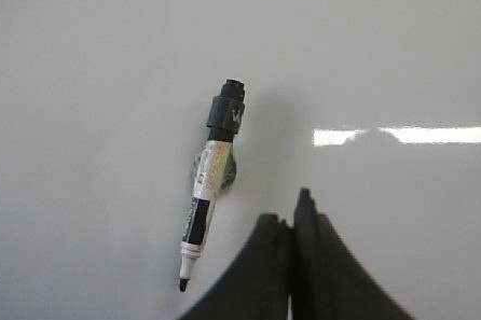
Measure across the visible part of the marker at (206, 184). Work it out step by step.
True span ≈ 13.9 cm
Endpoints: (180, 288), (234, 81)
Span in the image = √((234 − 180)² + (288 − 81)²) = 214 px
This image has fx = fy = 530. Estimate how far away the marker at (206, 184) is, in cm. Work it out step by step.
Depth = focal length × true span ÷ span in the image = 530 × 13.9 ÷ 214 = 34.4 cm
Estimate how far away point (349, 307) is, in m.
0.081
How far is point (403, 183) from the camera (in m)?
0.369
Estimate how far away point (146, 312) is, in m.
0.355
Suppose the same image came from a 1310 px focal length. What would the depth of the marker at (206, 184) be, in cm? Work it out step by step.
Depth = focal length × true span ÷ span in the image = 1310 × 13.9 ÷ 214 = 85.1 cm
